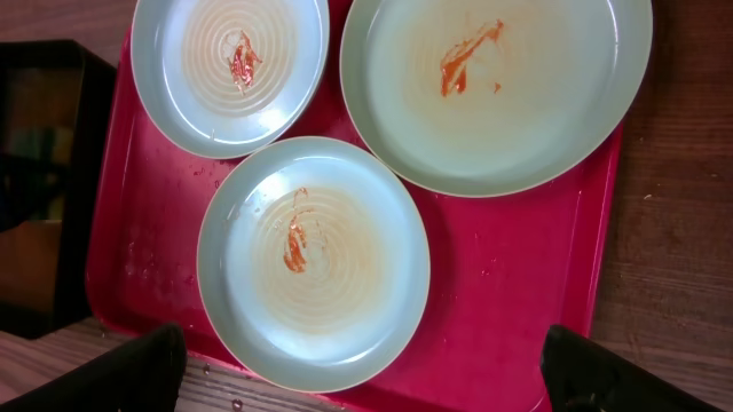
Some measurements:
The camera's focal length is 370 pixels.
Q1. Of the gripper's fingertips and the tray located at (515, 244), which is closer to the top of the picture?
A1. the tray located at (515, 244)

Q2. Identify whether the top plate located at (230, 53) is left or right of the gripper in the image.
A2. left

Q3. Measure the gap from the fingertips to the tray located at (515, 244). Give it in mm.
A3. 184

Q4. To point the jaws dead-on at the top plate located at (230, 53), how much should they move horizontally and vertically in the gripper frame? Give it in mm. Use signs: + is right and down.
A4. (-112, -58)

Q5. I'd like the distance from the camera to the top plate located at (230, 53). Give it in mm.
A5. 307

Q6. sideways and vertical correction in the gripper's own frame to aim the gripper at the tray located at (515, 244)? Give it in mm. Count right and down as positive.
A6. (101, 56)

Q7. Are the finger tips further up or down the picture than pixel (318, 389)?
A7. up

